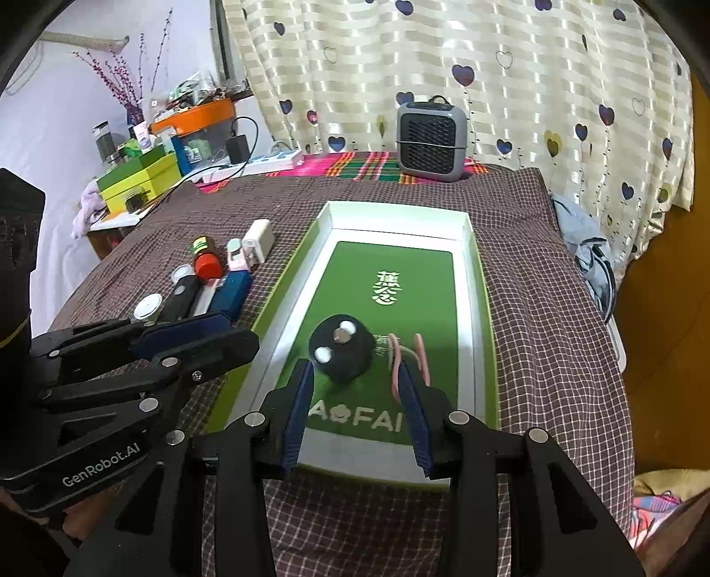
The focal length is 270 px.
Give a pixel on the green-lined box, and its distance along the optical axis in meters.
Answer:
(467, 232), 0.239 meters

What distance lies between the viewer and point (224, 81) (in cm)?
63.7

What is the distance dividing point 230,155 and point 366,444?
641mm

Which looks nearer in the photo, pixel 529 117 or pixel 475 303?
pixel 475 303

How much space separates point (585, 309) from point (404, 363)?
205mm

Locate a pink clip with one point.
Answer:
(420, 355)

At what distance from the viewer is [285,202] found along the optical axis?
37.3 centimetres

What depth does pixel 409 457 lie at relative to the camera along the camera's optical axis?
0.431 ft

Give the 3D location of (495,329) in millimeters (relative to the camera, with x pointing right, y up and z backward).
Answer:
(108, -24, -188)

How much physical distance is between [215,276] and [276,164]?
360 millimetres

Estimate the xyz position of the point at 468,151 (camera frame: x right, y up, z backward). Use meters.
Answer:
(0.315, 0.401, -0.623)

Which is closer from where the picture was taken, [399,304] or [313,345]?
[313,345]

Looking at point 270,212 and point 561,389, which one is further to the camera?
point 270,212

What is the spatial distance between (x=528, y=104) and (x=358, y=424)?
2.581 feet

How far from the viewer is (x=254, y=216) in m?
0.36

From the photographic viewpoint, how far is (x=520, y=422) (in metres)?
0.13

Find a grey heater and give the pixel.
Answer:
[431,140]

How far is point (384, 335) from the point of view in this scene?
19.3cm

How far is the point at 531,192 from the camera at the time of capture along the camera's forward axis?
1.020 feet

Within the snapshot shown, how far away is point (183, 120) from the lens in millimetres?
583
